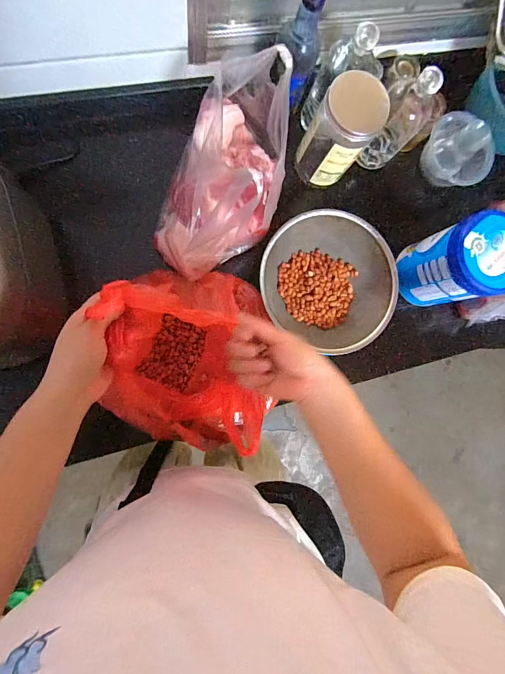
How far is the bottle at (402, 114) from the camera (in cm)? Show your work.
Opposite edges: (424, 68), (380, 167)
True span ~ 18.9 cm
Span in the image = sqrt((424 - 380)**2 + (167 - 68)**2) = 108 px
Focal length ~ 340 px
Distance = focal length * true span / span in the image = 340 * 18.9 / 108 = 59.5 cm
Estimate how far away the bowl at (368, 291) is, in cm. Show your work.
Opposite edges: (329, 209), (329, 356)
True span ~ 26.4 cm
Span in the image = 356 - 209 = 147 px
Distance = focal length * true span / span in the image = 340 * 26.4 / 147 = 61.1 cm
